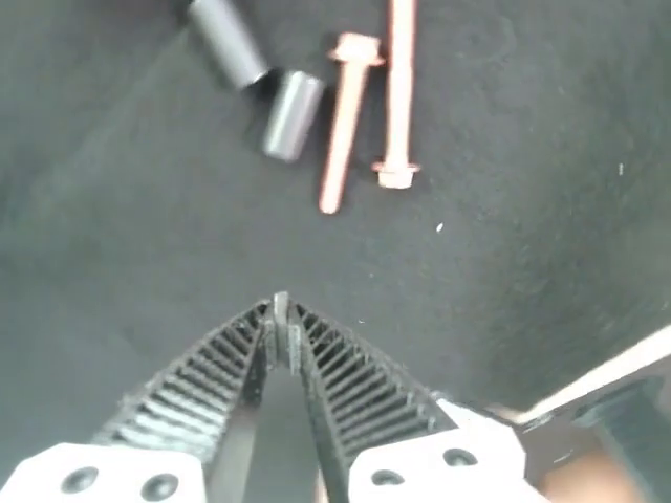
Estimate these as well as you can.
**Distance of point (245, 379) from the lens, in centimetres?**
9.8 centimetres

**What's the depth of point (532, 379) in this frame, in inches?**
9.6 inches

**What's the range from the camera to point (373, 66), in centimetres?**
19.2 centimetres

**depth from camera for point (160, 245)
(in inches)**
8.7 inches

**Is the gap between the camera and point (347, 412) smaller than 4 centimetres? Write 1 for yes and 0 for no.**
0

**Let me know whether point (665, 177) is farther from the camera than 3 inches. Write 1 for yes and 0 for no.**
1

